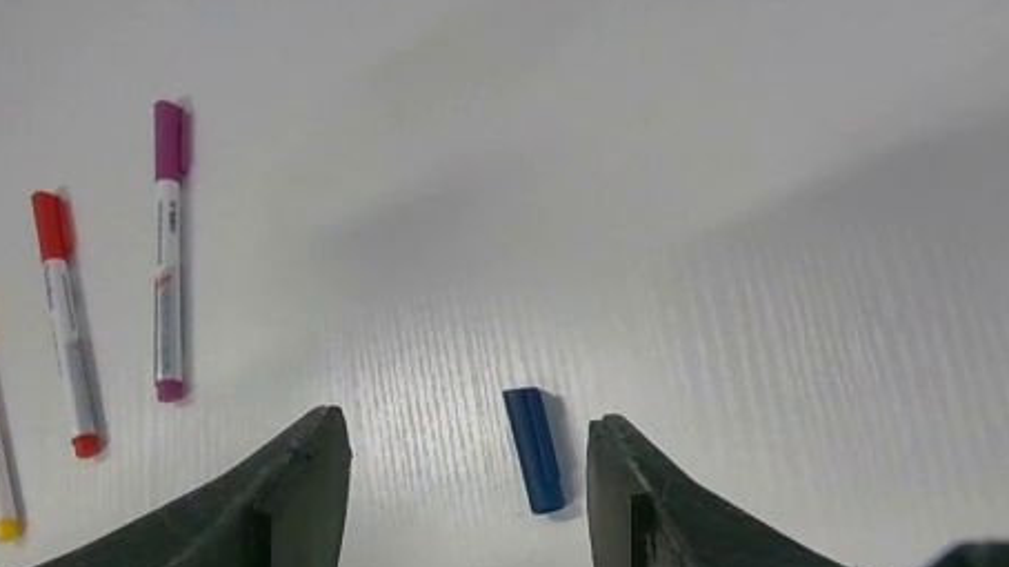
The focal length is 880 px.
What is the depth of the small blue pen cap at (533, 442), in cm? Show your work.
Actual size: about 4.0 cm
Endpoints: (521, 389), (549, 512)
Size in pixels = sqrt((549 - 521)^2 + (512 - 389)^2) = 126 px
Depth = focal length * actual size / size in pixels = 880 * 4.0 / 126 = 27.9 cm
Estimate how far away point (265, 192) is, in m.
0.36
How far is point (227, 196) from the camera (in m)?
0.38
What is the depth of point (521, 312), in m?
0.30
